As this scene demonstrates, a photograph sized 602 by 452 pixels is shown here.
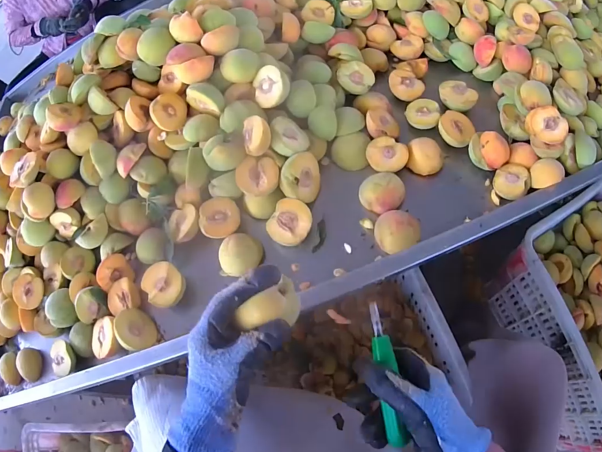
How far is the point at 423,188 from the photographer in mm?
515

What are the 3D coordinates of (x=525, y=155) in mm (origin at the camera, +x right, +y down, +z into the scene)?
(348, -118, 466)

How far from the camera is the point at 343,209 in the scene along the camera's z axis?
497 millimetres

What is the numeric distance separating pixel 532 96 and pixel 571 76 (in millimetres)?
172

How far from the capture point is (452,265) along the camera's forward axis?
813 mm

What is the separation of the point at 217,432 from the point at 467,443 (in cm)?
21.5

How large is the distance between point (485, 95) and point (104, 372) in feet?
2.63

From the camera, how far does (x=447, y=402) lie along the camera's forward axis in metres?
0.26

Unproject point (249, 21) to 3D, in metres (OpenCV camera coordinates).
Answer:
(-0.083, -0.355, 0.534)

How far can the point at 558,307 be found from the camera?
498mm

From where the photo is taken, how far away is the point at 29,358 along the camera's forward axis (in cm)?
45.7

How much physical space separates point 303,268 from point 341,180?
0.15 m

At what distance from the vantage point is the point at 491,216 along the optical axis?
1.376 ft

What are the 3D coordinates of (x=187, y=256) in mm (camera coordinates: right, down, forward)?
(-173, 44, 524)

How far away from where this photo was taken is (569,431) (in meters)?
0.52

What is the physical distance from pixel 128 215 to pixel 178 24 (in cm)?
31.4

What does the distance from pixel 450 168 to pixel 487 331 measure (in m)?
0.49

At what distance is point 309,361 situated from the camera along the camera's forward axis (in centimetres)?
62.6
